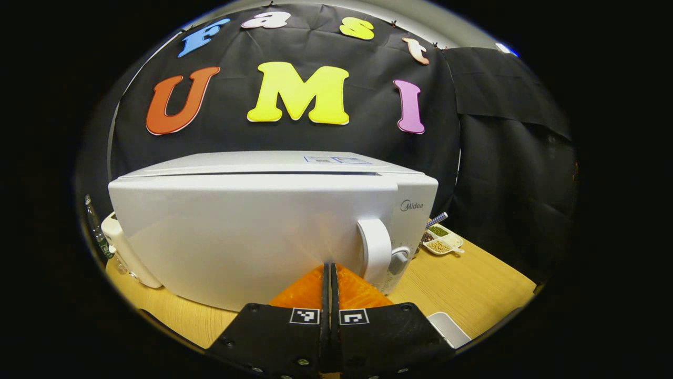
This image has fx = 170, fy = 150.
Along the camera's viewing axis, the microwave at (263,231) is 112 mm out.
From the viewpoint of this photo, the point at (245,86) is 391 mm away.
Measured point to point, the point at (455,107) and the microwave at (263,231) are 1029 mm apart.
